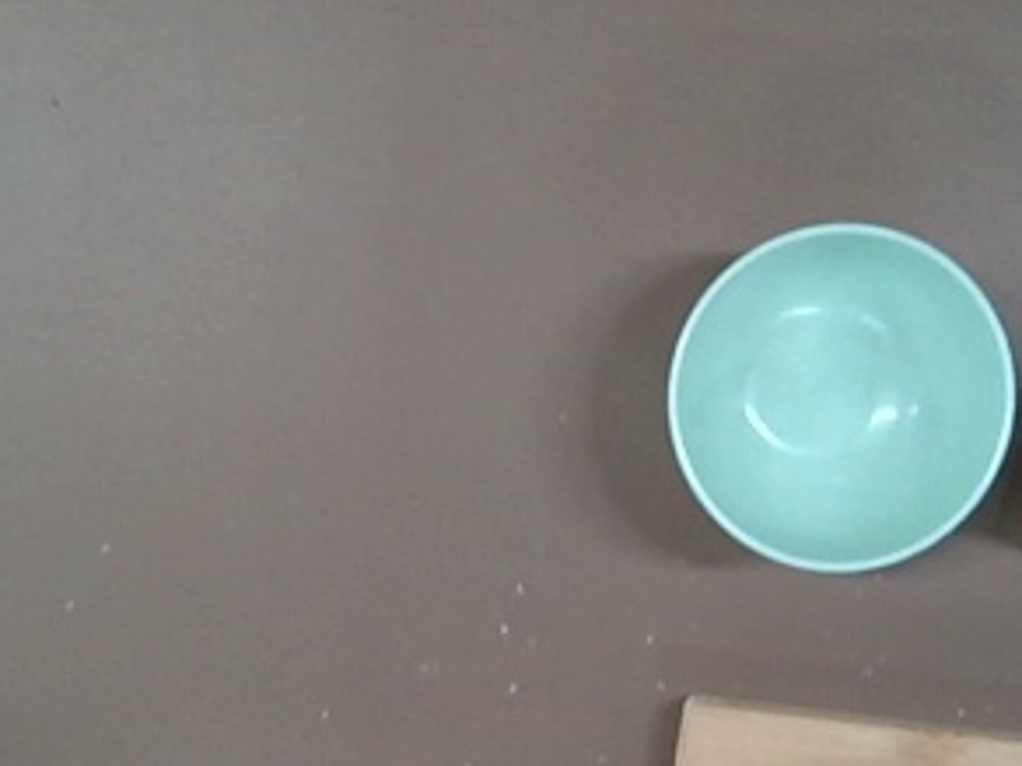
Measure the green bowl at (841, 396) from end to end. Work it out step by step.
Real span ≈ 12.0 cm
Edges: (666, 398), (1016, 398)
Span in the image = 1016 − 666 = 350 px
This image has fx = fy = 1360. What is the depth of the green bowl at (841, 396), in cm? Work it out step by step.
Depth = focal length × real span / span in the image = 1360 × 12.0 / 350 = 46.6 cm
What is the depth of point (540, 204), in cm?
51.3
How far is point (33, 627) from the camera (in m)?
0.527
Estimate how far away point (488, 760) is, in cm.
53.3
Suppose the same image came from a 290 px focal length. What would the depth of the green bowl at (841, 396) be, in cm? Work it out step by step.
Depth = focal length × real span / span in the image = 290 × 12.0 / 350 = 9.9 cm
